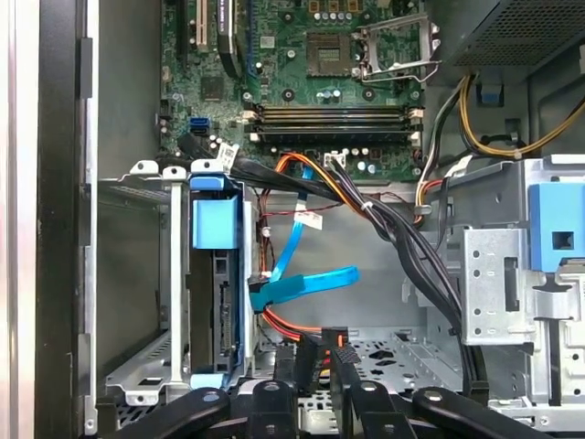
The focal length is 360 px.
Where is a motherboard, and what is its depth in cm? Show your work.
Pixel: (260, 75)
Edge pixels: (162, 91), (421, 91)
Span in the image = 421 - 162 = 259 px
Real span ≈ 24.2 cm
Distance = focal length × real span / span in the image = 360 × 24.2 / 259 = 33.6 cm
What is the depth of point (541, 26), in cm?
25.0
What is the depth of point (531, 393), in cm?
18.9
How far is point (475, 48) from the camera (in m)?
0.281
